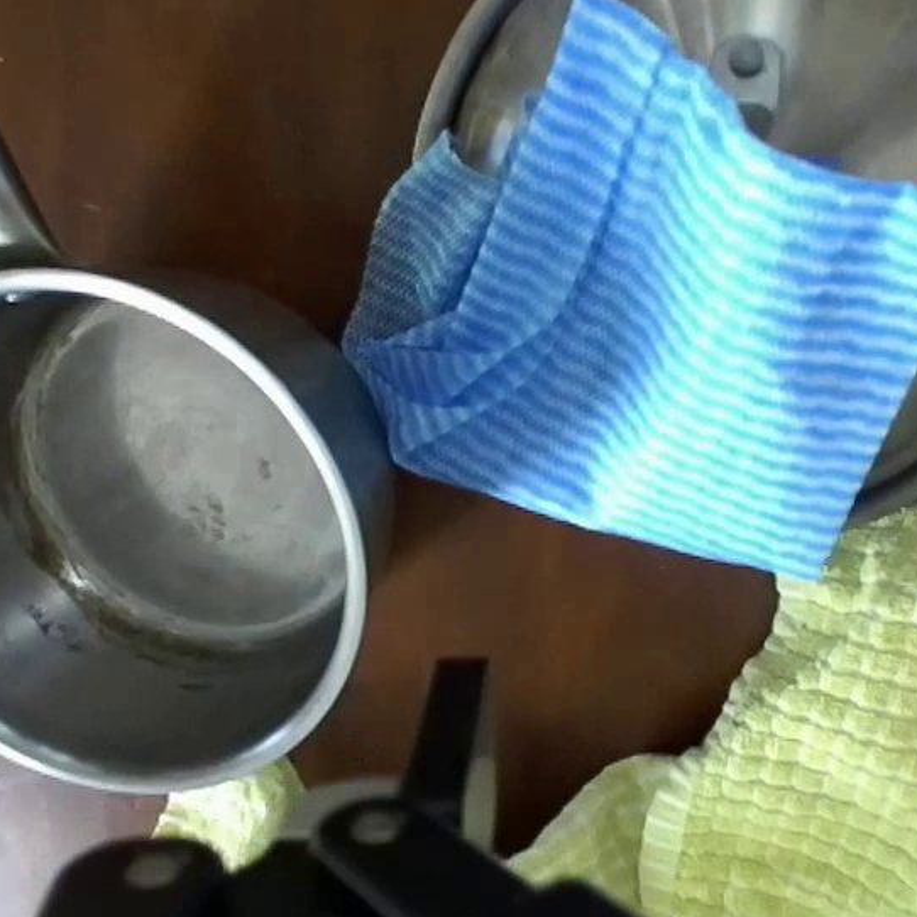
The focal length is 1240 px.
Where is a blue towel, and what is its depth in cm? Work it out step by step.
Location: (652, 307)
Edge pixels: (407, 176), (882, 439)
Size in the image = sqrt((882 - 407)^2 + (439 - 176)^2) = 543 px
True size ≈ 15.5 cm
Distance = focal length * true size / size in the image = 1240 * 15.5 / 543 = 35.4 cm
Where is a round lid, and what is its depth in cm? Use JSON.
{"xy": [878, 49], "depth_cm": 34.5}
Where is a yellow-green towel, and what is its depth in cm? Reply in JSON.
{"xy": [900, 823], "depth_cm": 38.1}
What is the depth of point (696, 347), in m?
0.336
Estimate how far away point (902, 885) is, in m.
0.390
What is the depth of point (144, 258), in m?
0.399
